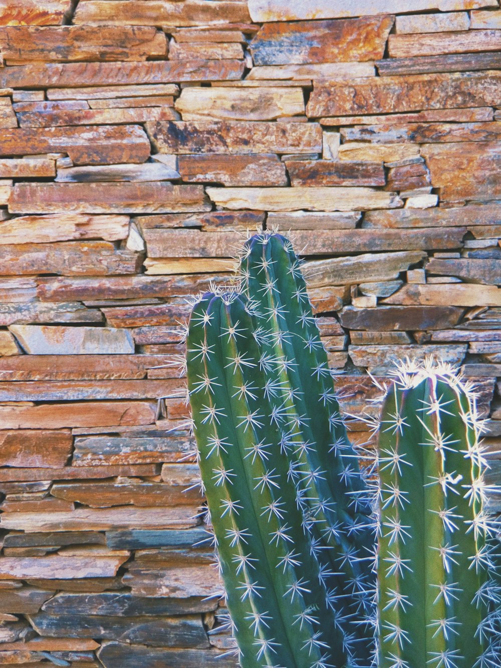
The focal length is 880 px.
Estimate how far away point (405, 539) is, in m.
0.878
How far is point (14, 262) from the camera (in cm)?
137.9
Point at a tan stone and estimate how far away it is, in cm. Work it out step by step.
Pixel: (107, 198)
Endpoints: (11, 198), (205, 198)
Apparent span = 205 − 11 = 194 px
Real span ≈ 30.0 cm
Distance from the camera = focal length × real span / apparent span = 880 × 30.0 / 194 = 136.1 cm
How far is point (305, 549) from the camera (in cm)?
97.8
